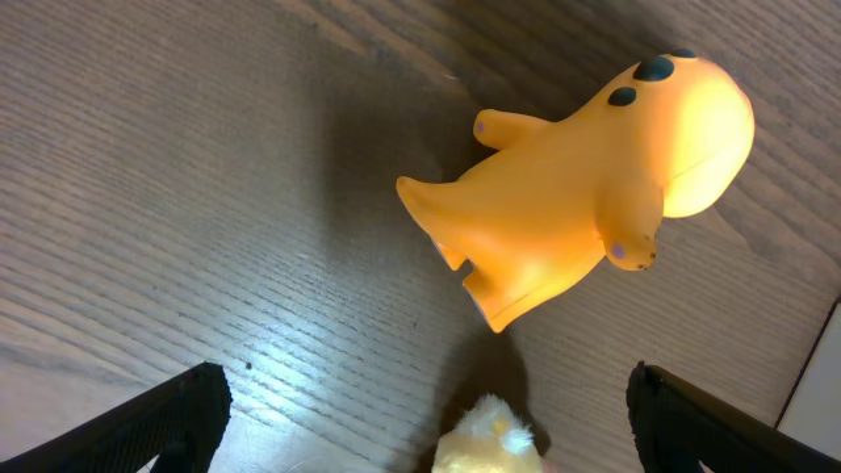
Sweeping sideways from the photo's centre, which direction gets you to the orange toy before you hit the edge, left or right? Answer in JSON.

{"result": "right"}

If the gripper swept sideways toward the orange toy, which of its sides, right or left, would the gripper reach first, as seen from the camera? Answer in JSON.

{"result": "left"}

